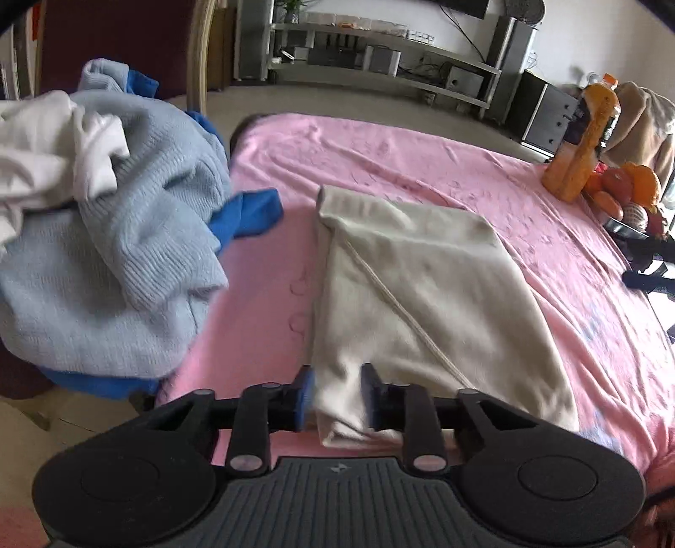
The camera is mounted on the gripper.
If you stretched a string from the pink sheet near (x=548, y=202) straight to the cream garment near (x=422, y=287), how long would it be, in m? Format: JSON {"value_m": 0.441}
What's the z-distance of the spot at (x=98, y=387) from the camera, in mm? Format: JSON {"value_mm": 144}
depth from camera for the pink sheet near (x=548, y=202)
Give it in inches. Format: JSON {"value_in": 18.5}
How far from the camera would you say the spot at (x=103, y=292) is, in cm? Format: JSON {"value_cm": 13.8}
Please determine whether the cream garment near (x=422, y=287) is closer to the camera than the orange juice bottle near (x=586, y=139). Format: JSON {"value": true}
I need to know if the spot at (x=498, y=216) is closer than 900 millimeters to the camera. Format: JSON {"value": true}
